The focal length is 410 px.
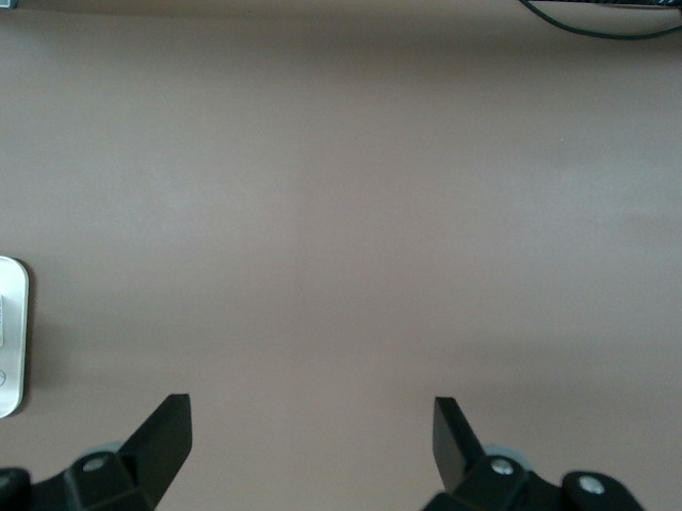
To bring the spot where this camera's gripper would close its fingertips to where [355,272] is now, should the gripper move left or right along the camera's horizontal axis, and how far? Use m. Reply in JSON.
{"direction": "right", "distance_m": 0.027}

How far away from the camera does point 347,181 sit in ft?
1.83

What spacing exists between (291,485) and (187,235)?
0.37 m

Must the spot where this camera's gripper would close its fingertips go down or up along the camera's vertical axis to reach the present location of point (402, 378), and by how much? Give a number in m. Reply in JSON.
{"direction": "down", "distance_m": 0.106}

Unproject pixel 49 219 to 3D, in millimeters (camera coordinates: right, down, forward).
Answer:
(-404, -51, 561)

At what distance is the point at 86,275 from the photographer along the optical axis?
562mm

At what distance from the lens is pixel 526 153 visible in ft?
1.83

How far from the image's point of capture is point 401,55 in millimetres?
556

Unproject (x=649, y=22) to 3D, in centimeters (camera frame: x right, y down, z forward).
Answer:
(41.3, -31.7, 55.4)

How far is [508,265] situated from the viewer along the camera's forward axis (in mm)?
559

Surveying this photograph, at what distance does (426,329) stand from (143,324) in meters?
0.39

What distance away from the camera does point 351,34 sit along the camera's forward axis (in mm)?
556

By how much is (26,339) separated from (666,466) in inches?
35.21

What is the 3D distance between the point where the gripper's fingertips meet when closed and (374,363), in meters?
0.41

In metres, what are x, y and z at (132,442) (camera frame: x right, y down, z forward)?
(-0.060, 0.053, 0.117)

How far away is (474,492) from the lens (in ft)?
0.31

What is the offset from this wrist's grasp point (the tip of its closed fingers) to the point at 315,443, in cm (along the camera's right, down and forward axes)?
(-2.7, 19.6, 40.0)

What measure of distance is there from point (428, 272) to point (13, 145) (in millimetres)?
593

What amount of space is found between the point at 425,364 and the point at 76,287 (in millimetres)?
491

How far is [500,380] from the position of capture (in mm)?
561

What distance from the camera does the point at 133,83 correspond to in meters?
0.56

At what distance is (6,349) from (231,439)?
1.075 feet
